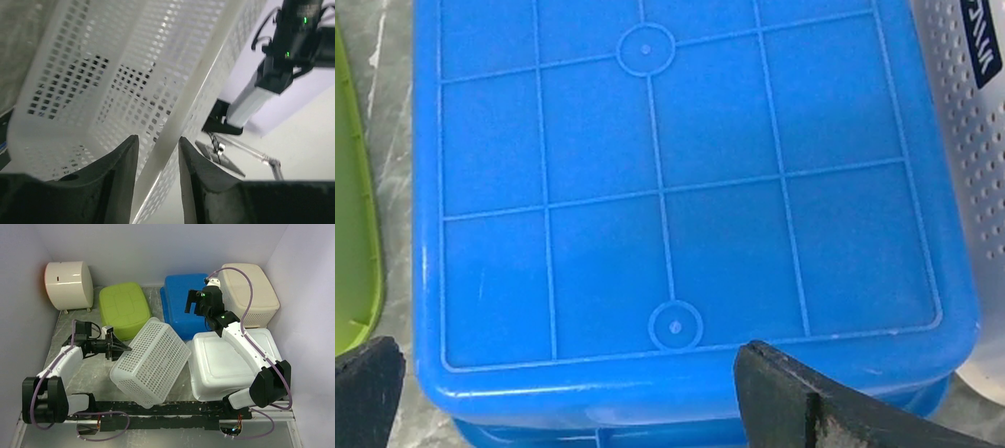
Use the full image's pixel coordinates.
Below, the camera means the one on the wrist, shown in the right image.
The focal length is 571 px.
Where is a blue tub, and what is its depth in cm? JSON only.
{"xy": [680, 154], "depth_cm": 26.7}
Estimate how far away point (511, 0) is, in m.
0.299
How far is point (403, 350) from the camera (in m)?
0.406
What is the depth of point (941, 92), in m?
0.315
